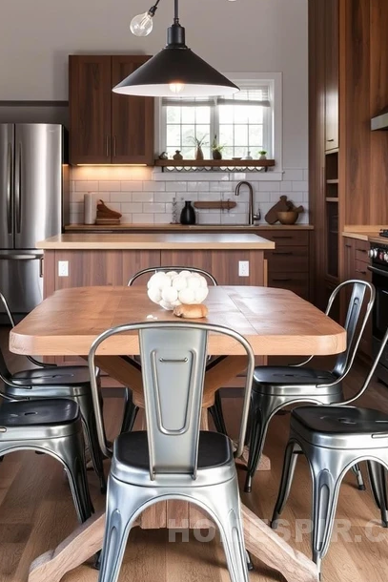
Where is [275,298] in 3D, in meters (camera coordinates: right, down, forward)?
(0.33, 0.03, 3.20)

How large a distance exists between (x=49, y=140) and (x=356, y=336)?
438 centimetres

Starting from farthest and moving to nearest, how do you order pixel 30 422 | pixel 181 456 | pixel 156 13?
pixel 156 13 > pixel 30 422 > pixel 181 456

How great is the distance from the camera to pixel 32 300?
6.78m

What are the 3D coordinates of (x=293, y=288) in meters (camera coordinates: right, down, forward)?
(0.88, -0.02, 6.94)

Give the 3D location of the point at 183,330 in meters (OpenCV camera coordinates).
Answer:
(-0.03, 0.10, 1.97)

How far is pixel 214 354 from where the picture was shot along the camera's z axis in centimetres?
226

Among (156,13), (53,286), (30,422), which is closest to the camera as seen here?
(30,422)

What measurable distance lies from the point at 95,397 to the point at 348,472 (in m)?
1.62

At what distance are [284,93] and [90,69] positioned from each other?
72.5 inches

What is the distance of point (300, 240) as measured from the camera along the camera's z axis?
6.92m

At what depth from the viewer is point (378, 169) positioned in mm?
5753

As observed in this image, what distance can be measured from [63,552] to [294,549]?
2.33ft

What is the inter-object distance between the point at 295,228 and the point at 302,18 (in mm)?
2042

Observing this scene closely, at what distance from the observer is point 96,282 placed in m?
4.64

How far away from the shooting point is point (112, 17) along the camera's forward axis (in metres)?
7.12

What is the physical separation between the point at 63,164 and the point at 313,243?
7.64 ft

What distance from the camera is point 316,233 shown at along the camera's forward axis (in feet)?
22.4

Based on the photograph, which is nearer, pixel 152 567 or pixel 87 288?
pixel 152 567

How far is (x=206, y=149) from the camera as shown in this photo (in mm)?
7472

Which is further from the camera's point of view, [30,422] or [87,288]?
[87,288]

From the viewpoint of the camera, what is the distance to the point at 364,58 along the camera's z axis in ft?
18.5
